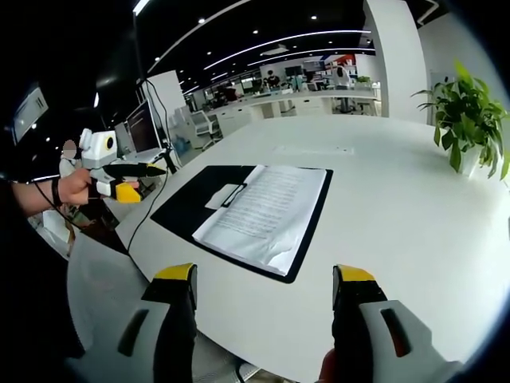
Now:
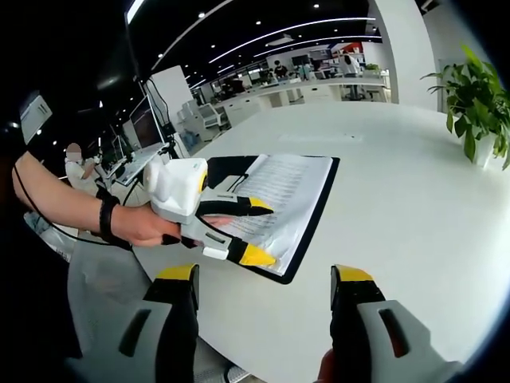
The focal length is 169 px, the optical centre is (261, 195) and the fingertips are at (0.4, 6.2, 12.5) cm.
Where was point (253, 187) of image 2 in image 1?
[252, 195]
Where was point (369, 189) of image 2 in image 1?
[360, 198]
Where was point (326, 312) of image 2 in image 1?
[328, 311]
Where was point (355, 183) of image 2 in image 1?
[349, 194]
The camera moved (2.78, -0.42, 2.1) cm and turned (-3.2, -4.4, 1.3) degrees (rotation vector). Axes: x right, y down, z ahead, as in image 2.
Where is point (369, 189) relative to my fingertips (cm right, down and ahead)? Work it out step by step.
Match in image 1: (360, 198)
Lens distortion: too large to triangulate
Depth ≈ 27.4 cm
Right of the camera ≈ 20.5 cm
Down from the camera ≈ -1.1 cm
Offset = (right, down, depth) - fingertips = (20.5, -1.1, 27.4) - (0.4, 6.2, 12.5) = (20.1, -7.3, 14.9) cm
Between the fingers? no
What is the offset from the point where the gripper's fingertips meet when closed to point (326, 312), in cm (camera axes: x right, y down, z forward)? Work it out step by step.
Match in image 1: (328, 311)
Lens distortion: too large to triangulate
Depth ≈ 15.3 cm
Right of the camera ≈ 7.6 cm
Down from the camera ≈ 13.8 cm
Offset = (right, down, depth) - fingertips = (7.6, 13.8, 15.3) - (0.4, 6.2, 12.5) = (7.2, 7.6, 2.8) cm
Between the fingers? no
